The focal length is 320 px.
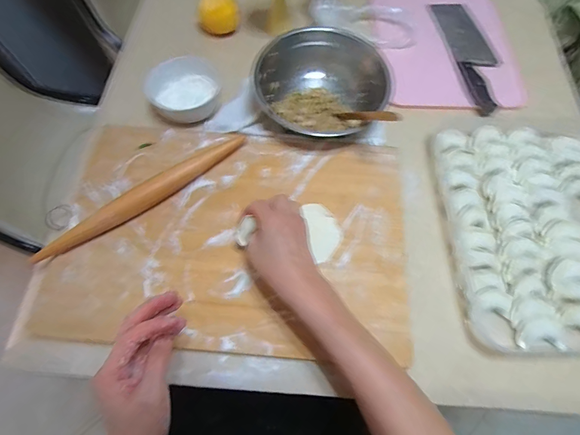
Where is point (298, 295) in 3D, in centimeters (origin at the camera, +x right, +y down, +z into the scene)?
(0.9, 8.2, 34.1)

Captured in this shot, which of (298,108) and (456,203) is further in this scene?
(298,108)

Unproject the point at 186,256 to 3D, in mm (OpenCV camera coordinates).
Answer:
(-137, 52, 428)

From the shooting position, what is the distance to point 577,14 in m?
0.925

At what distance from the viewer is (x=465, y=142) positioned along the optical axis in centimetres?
50.5

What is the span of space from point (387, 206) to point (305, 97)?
224 millimetres

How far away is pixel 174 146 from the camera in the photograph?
19.48 inches

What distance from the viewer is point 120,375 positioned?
0.887 feet

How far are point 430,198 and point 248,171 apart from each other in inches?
10.65

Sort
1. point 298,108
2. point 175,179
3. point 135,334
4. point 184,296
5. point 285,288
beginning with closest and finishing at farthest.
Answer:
point 135,334
point 285,288
point 184,296
point 175,179
point 298,108

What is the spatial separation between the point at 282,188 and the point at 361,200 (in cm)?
11.6

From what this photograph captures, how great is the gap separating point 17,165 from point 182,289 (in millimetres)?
754

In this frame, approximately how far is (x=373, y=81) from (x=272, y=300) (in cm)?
36.9

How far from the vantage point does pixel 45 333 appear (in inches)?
15.50

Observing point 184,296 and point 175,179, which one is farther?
point 175,179

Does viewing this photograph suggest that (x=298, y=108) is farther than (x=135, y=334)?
Yes

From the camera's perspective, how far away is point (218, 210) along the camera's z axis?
0.459 meters

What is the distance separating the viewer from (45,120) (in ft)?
2.552

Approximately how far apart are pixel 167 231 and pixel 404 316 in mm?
328

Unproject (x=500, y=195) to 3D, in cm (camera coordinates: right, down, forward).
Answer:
(30.6, -3.2, 47.0)

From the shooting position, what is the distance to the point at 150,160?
1.605ft

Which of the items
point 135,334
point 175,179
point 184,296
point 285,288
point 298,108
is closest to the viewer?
point 135,334

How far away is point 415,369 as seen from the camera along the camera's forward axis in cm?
37.9
